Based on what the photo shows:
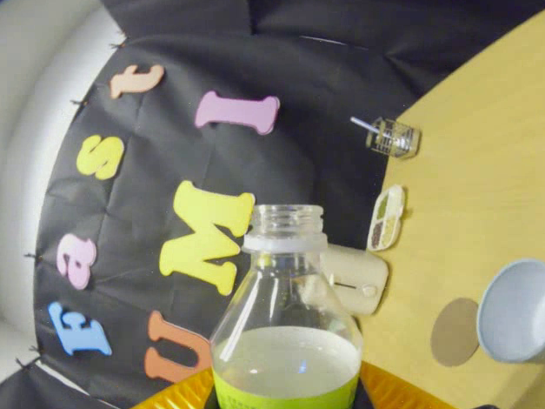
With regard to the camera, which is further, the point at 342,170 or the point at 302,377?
the point at 342,170

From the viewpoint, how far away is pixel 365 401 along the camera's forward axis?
0.271 feet

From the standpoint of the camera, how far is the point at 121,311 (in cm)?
81.6

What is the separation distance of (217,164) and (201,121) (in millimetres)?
188

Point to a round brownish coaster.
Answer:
(455, 332)

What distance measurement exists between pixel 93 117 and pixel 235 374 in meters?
1.205

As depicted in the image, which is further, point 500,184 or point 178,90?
point 178,90

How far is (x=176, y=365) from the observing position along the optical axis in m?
0.774

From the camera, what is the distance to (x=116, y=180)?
2.856 feet

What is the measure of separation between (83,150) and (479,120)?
1.220 m

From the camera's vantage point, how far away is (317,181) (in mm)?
834

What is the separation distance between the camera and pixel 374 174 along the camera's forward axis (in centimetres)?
81.4

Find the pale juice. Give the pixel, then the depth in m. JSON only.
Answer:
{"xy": [283, 358], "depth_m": 0.084}

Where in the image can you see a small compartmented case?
(386, 217)

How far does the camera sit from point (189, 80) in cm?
89.1

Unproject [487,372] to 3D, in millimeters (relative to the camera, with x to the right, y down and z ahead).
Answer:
(237, 195, 178)

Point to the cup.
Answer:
(532, 311)

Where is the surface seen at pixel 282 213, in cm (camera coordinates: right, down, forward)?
(0.4, 0.4, 10.7)

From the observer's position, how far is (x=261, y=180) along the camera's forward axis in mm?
840

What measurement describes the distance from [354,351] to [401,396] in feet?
0.112

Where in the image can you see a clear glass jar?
(393,137)

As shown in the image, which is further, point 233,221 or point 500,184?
point 233,221
